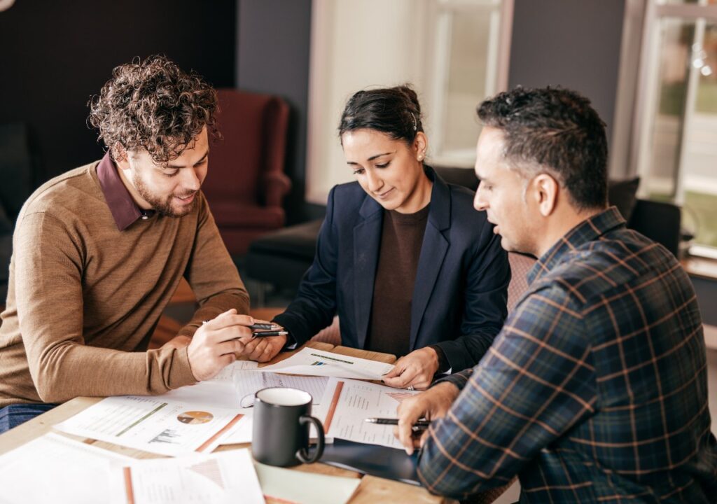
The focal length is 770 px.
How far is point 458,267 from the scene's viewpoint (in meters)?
2.02

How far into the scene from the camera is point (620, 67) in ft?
14.2

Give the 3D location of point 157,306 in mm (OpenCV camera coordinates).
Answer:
(-510, 138, 1953)

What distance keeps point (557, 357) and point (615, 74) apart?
3.59m

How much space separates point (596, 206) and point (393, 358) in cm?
70

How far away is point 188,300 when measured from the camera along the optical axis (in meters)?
4.78

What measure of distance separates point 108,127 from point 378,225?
29.6 inches

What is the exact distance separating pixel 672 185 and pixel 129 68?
3.69 metres

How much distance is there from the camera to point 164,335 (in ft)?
13.5

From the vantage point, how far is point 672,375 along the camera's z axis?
47.8 inches

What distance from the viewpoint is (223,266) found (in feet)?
6.82

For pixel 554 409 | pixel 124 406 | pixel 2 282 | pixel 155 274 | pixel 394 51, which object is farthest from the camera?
pixel 394 51

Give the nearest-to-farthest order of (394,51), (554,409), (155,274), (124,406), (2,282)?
(554,409) → (124,406) → (155,274) → (2,282) → (394,51)

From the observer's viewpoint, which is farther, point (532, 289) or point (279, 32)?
point (279, 32)

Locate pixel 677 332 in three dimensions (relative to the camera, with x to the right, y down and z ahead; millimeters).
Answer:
(513, 129, 1235)

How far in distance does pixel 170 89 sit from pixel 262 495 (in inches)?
40.4

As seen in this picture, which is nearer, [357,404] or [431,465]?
[431,465]

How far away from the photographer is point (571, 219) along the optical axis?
1322mm

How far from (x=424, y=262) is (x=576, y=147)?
0.81 m

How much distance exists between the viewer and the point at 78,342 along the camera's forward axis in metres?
1.62

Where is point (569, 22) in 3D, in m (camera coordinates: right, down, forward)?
(1.22, -1.33, 4.44)

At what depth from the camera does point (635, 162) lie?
14.9 ft

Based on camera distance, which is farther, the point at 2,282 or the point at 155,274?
the point at 2,282
